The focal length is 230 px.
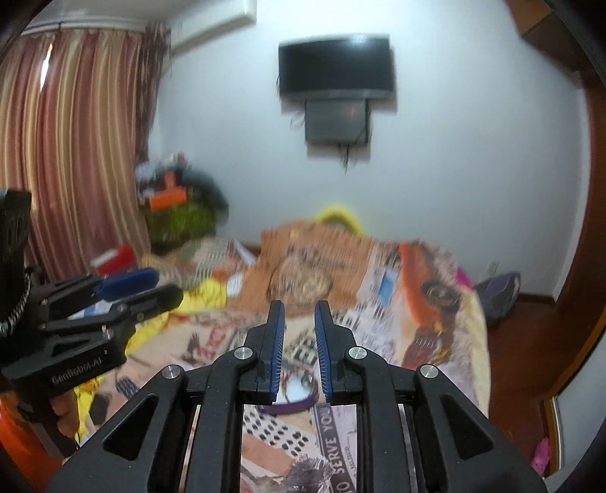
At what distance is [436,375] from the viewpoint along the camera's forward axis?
61 millimetres

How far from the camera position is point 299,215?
65.34 inches

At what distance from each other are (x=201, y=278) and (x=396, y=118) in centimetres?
141.0

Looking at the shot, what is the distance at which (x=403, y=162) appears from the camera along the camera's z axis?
125.8 centimetres

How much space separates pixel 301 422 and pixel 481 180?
5.207ft

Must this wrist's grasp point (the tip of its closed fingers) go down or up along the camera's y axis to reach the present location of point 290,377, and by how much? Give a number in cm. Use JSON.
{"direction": "down", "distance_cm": 16.6}

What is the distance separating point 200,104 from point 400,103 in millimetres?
1526

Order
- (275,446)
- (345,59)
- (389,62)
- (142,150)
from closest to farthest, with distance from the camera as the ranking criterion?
(275,446)
(389,62)
(345,59)
(142,150)

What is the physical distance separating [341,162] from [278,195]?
513 mm

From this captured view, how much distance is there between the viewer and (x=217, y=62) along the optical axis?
135.4cm

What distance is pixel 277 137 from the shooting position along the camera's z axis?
148.1 cm

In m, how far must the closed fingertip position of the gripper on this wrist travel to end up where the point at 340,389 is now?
0.066

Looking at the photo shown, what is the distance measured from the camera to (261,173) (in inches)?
64.12

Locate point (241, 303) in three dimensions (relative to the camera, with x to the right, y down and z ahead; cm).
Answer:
(-17.3, 17.3, 74.0)

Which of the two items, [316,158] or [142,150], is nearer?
[316,158]

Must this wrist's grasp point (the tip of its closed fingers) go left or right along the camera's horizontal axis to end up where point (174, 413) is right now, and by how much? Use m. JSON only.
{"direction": "left", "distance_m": 0.037}

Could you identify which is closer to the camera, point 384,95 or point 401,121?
point 384,95

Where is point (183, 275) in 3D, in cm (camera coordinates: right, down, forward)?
(-53.3, 11.8, 103.5)

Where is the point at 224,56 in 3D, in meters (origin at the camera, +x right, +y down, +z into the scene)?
(-0.558, -1.535, 1.315)

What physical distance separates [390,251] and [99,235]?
1.960 m

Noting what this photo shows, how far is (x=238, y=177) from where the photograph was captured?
5.590ft

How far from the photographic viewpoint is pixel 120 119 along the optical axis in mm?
1285

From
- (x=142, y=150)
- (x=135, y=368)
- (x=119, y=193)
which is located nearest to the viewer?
(x=135, y=368)

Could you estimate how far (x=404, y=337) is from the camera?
43.8 centimetres

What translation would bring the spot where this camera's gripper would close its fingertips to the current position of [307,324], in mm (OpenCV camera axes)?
(28, 129, 376)

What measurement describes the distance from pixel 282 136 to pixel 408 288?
4.161ft
